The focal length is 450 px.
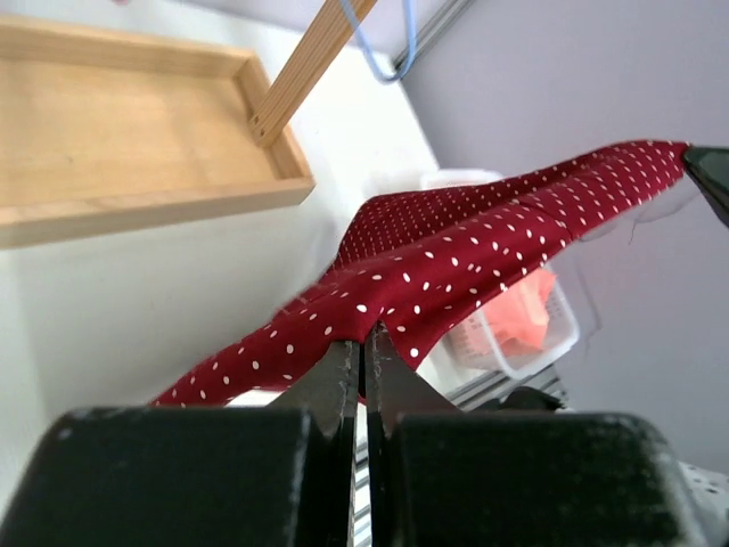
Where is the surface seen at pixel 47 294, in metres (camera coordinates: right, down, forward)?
(-0.304, 0.023, 0.421)

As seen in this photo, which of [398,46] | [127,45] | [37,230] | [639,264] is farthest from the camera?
[398,46]

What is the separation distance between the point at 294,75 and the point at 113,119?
22.4cm

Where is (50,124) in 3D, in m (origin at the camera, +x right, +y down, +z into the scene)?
(-0.345, -0.159, 0.484)

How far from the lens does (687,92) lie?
26.00 inches

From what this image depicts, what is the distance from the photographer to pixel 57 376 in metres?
0.401

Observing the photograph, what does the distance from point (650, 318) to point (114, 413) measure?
2.844 ft

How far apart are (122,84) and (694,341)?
908 mm

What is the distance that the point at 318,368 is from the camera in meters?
0.100

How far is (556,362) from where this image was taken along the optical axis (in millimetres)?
877

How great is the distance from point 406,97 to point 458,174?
0.955ft

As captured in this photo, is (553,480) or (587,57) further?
(587,57)

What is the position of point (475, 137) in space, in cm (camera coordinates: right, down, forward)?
(22.8, -28.0, 93.4)

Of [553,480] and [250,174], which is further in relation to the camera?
[250,174]

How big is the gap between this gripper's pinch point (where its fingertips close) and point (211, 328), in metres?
0.397

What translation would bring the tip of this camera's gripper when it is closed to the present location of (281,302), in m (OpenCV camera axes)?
(-0.107, 0.022, 0.424)

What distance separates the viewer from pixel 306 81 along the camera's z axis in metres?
0.551

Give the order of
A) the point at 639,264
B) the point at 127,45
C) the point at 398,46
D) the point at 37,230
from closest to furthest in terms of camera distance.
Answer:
1. the point at 37,230
2. the point at 127,45
3. the point at 639,264
4. the point at 398,46

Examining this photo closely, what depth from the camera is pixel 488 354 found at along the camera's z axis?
2.171 feet

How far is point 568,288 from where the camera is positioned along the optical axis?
836 mm

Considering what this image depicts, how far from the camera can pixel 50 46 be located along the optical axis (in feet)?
1.627

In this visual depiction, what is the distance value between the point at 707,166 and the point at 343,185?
1.640ft

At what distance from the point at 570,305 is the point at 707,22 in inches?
18.81

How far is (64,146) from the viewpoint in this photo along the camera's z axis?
48.3 cm

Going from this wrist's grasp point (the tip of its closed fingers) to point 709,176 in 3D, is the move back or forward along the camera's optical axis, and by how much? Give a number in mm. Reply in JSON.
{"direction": "forward", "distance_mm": 191}

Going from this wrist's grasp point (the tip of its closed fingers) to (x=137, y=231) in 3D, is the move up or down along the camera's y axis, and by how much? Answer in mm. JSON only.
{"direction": "up", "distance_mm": 61}
